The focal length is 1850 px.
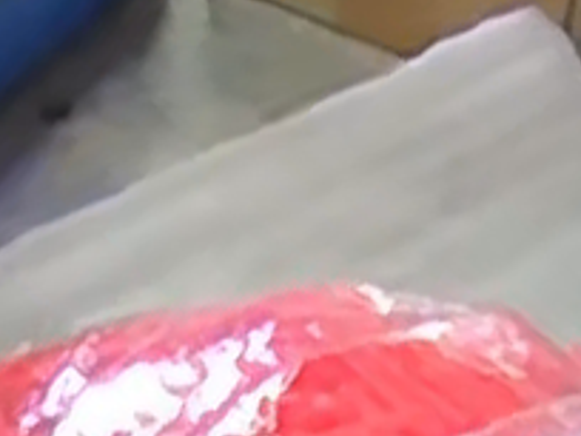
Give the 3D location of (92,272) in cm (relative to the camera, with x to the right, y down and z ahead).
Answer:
(-5.9, 1.6, 55.8)

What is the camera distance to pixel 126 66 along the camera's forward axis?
668 millimetres

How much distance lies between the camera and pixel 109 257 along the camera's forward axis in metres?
0.563

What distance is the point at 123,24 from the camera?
70.1cm

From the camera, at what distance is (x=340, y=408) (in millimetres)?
465

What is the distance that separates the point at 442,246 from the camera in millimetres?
595

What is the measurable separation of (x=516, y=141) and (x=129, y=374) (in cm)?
19.8

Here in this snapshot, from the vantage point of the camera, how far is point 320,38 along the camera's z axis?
0.686 meters

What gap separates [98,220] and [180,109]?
0.109 metres

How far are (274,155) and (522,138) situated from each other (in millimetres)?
82

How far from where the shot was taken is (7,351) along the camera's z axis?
518mm

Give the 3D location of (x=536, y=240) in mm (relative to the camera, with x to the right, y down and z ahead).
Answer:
(80, 7, 597)

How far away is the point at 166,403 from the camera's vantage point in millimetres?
438

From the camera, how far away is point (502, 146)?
1.975 feet

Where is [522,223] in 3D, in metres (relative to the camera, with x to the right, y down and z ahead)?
(0.075, 0.002, 0.597)
